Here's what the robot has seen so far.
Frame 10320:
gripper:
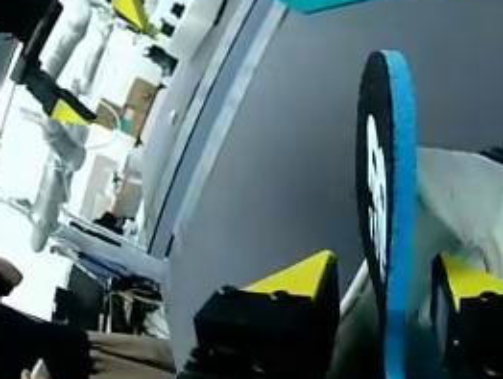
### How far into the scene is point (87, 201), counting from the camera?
About 4.44 m

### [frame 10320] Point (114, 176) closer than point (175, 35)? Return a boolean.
False

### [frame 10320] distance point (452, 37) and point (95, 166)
About 4.57 m

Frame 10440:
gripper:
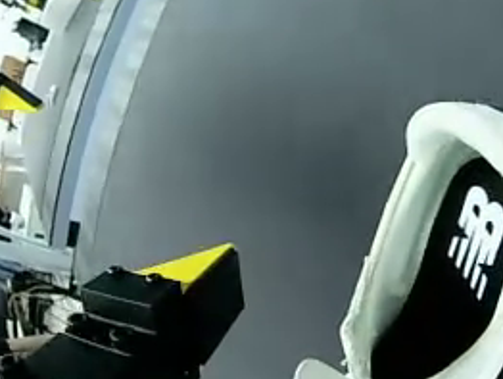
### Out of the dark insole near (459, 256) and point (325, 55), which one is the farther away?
Point (325, 55)

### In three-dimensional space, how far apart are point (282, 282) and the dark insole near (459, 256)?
About 0.19 m

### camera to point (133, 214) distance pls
About 0.63 m

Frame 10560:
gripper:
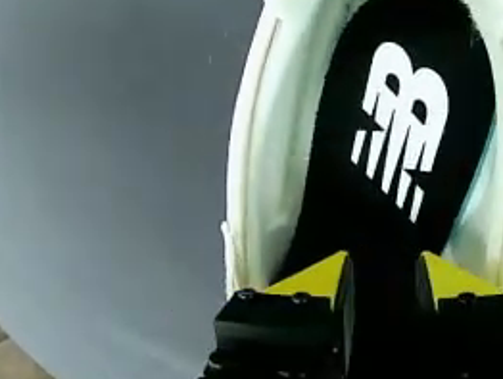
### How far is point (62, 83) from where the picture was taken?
About 0.26 m

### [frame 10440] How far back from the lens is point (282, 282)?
About 0.36 m

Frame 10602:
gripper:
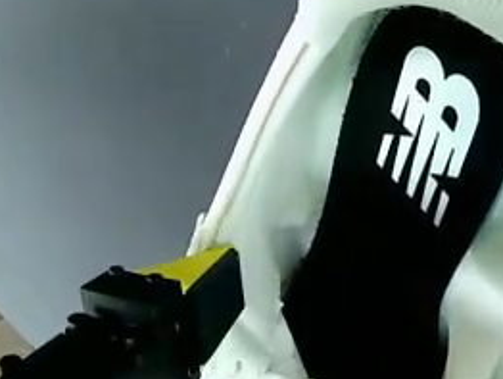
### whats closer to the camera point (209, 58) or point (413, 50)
Point (413, 50)

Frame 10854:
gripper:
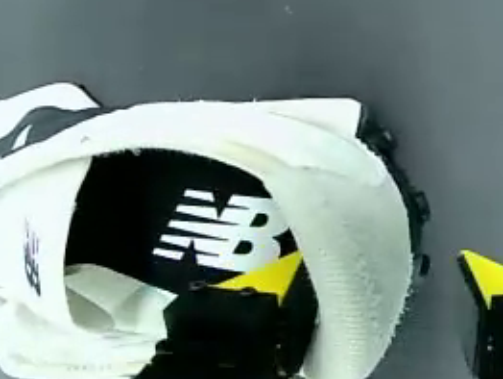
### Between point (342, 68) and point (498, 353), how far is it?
About 0.13 m

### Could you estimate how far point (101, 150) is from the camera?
About 0.11 m

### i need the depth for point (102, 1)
About 0.20 m

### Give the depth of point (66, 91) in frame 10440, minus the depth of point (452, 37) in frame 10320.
0.98 m

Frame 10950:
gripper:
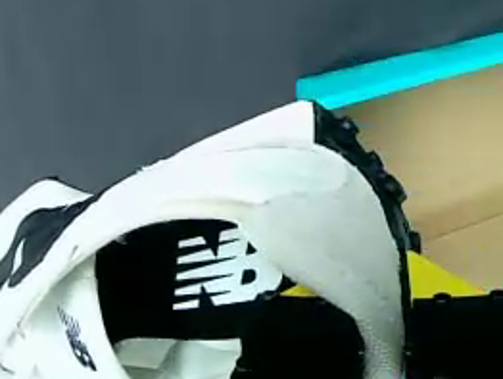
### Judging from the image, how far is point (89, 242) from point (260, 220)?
About 0.05 m

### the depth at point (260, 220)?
About 0.09 m

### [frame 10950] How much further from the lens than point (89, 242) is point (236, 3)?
About 0.26 m

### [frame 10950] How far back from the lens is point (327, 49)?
About 0.38 m

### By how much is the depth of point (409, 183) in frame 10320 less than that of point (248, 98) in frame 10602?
0.10 m

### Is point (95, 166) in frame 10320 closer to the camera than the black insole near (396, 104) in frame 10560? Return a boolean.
False

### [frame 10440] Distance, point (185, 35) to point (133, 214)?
About 0.29 m

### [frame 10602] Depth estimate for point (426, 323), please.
About 0.15 m

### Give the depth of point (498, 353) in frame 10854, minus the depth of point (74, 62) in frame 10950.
-0.34 m

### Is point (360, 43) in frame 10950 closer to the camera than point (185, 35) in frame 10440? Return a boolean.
True

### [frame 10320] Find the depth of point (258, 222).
About 0.51 m

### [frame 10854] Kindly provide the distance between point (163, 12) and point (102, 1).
About 0.04 m

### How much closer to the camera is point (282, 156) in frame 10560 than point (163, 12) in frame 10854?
0.07 m

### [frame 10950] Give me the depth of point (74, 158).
About 0.45 m

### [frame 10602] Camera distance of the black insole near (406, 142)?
About 0.12 m

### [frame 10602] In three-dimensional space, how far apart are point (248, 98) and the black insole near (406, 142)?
About 0.09 m

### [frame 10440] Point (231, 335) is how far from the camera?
About 0.41 m

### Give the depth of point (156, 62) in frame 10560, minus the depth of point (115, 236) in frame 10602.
-0.07 m

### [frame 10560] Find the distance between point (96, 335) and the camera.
About 0.35 m

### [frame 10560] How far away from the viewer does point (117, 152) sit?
About 0.25 m

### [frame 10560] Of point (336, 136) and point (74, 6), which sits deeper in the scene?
Point (74, 6)

